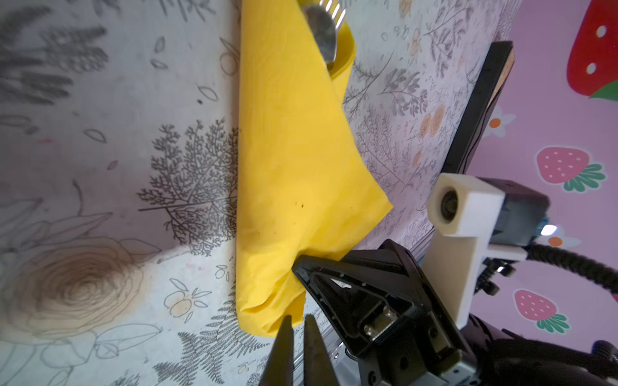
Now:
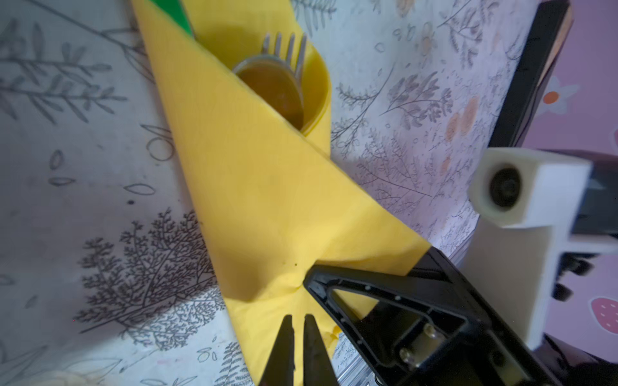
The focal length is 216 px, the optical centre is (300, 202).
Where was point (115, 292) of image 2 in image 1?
[171, 181]
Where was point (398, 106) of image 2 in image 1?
[390, 91]
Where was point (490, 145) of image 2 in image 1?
[448, 154]
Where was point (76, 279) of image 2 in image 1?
[147, 157]
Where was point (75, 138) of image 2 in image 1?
[175, 31]
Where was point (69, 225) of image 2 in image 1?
[154, 105]
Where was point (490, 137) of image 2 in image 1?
[450, 145]
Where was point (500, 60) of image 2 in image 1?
[462, 80]
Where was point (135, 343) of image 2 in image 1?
[174, 237]
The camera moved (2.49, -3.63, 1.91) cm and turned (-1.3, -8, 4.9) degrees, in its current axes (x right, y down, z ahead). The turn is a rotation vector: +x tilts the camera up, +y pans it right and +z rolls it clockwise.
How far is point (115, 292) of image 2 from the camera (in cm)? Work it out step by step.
In image 1: (171, 181)
Lens distortion: small
Without the rotation = (171, 181) rotated by (1.3, 8, -4.9) degrees = (207, 187)
Parallax in y = 187 − 292 = -105 px
Pixels from centre = 187 − 202 = -15 px
Depth = (focal length × move down − pixels from centre × move ahead) / parallax = (216 × (-3.63) − (-15) × 1.91) / (-105) = (-784.08 − (-28.65)) / (-105) = -755.43 / (-105) = 7.2 cm
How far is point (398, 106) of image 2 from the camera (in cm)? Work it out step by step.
In image 1: (390, 91)
Lens distortion: small, but non-square pixels can throw off triangulation
Depth ≈ 14.7 cm
